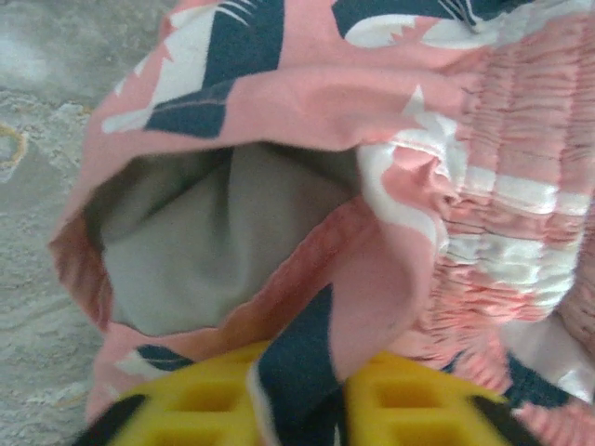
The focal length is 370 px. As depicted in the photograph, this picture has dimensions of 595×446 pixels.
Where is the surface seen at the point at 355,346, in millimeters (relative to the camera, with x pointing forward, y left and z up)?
(70, -10, -23)

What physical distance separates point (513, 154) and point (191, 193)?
7.3 centimetres

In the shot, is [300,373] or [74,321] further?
[74,321]

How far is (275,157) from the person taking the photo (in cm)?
8.3

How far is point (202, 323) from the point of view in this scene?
8.5cm

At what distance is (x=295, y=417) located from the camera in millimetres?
66

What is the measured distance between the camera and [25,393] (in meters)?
0.093

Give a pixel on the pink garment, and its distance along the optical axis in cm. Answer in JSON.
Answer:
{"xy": [372, 186], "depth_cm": 7.3}

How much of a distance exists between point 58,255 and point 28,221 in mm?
12

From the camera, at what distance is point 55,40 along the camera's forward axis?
0.089 m

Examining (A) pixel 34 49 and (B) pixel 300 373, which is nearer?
(B) pixel 300 373

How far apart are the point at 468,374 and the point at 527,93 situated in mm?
75

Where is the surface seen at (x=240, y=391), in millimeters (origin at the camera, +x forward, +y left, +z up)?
(70, 12, -32)

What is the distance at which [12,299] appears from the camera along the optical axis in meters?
0.090

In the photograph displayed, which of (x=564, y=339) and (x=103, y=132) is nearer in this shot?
(x=103, y=132)

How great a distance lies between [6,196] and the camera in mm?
88

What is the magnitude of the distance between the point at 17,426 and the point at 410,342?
0.335 feet

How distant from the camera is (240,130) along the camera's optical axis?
7.1 centimetres
